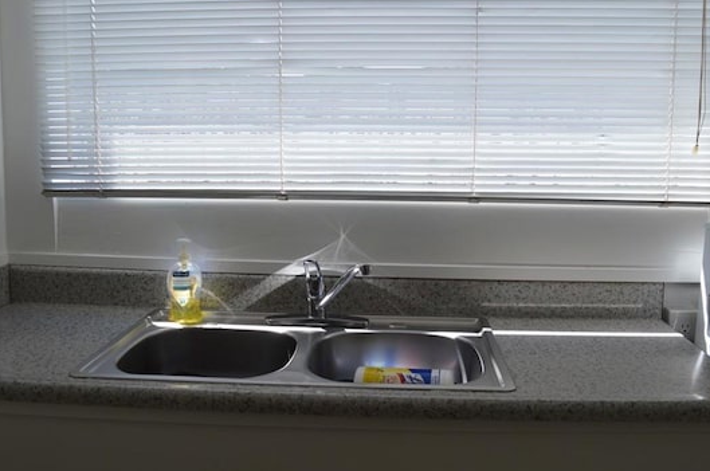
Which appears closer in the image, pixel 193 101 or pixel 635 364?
pixel 635 364

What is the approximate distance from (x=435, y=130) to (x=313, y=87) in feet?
1.20

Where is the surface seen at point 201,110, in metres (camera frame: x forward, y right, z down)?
(1.89, -0.44, -0.36)

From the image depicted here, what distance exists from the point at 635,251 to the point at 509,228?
1.19ft

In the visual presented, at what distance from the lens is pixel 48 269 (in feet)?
6.52

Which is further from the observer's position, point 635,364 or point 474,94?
point 474,94

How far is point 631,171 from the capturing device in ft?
5.89

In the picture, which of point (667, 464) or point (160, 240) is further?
point (160, 240)

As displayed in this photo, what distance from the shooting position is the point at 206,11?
187 cm

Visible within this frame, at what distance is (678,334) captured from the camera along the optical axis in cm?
169

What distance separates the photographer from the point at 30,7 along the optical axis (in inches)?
76.0

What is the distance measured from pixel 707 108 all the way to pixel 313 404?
4.38ft

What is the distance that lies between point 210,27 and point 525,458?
4.59 feet

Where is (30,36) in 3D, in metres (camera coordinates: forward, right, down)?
(1.94, -0.95, -0.58)

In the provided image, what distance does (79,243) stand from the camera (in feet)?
6.58

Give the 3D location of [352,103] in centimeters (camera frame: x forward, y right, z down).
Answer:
(184, -1, -37)

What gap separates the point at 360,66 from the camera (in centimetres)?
183

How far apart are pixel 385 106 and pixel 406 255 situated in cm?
43

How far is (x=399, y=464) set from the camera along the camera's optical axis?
1.36m

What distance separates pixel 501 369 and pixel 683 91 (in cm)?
95

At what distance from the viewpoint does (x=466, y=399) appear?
131 centimetres
